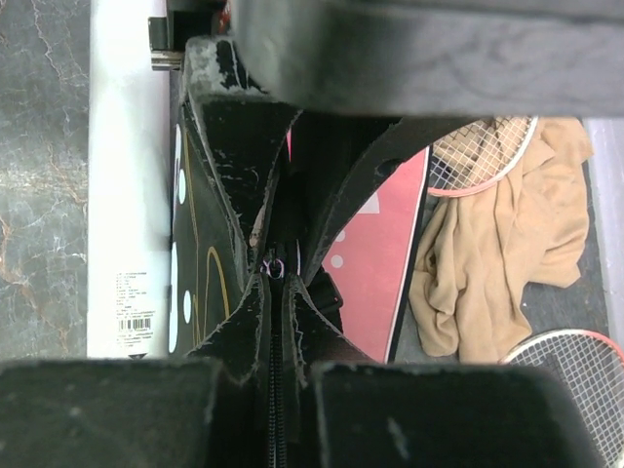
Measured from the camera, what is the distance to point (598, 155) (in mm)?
572

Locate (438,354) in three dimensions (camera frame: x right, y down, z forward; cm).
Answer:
(12.9, 12.4, 44.2)

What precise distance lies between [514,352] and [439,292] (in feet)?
0.437

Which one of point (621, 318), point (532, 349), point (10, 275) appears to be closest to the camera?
point (10, 275)

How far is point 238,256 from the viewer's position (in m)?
0.158

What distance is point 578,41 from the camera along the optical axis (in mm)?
33

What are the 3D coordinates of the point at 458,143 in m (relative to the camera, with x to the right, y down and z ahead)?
(0.155, -0.096, 0.458)

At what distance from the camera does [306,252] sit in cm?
15.6

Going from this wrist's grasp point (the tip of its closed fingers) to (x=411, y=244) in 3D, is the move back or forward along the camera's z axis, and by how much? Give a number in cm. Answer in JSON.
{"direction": "forward", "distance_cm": 26.6}

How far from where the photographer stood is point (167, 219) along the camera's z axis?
0.327 m

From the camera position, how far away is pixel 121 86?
1.096 feet

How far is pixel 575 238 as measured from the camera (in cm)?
49.0

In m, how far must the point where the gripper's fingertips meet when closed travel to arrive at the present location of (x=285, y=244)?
0.015

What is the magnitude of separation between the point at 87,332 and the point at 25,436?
370 millimetres

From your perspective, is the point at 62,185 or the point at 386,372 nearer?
the point at 386,372

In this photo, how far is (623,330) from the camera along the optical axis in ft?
1.790

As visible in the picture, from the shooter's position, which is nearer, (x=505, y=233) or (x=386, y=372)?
(x=386, y=372)

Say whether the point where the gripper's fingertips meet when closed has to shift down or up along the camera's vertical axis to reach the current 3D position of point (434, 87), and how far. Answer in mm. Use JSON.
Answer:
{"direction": "up", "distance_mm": 30}

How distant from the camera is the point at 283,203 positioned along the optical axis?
153 millimetres

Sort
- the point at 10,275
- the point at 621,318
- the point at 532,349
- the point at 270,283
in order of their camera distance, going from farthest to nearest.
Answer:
the point at 621,318 > the point at 532,349 > the point at 10,275 > the point at 270,283

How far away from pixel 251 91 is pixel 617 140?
0.633 metres

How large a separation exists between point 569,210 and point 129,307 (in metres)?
0.480

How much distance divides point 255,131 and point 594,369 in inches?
22.84

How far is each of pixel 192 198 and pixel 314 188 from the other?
109 mm

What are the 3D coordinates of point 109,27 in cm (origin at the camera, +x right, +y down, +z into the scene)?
(-16.9, -17.2, 33.8)

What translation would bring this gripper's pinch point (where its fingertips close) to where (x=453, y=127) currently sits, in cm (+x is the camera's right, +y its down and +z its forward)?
(4.6, -4.3, -4.4)

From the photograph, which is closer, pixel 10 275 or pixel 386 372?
pixel 386 372
